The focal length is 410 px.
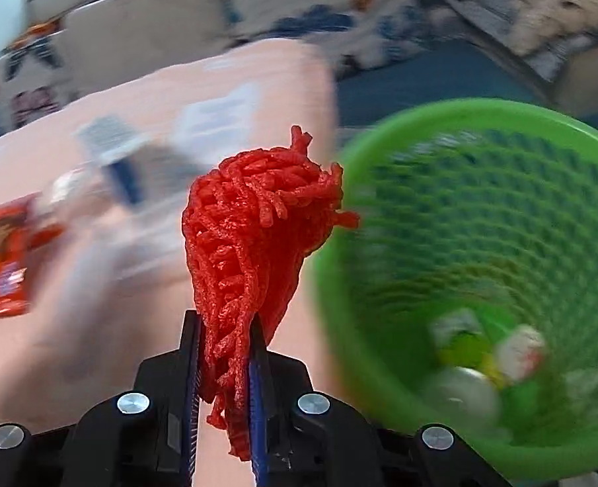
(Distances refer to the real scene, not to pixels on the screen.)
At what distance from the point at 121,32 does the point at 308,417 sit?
132.9cm

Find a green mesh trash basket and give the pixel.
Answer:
[515,297]

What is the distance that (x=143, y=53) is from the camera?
3.597ft

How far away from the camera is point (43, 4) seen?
5.217 ft

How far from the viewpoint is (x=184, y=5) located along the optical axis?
3.405ft

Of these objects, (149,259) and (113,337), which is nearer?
(113,337)

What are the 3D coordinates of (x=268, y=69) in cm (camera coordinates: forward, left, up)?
(47.7, 3.2, 21.7)

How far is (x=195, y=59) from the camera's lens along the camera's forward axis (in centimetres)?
111.2

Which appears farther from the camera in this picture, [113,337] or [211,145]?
[211,145]

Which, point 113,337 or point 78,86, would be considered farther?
point 78,86

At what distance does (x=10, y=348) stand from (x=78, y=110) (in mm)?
481

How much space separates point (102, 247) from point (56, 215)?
0.214 feet

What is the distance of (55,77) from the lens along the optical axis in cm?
113.2

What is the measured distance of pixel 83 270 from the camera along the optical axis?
0.953ft

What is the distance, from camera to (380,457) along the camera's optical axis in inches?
2.84

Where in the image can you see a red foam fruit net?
(258, 231)

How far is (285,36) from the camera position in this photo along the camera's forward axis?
1077mm

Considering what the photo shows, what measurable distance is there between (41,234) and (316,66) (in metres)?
0.372

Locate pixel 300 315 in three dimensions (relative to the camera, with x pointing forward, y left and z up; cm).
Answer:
(21.9, -0.2, -3.9)
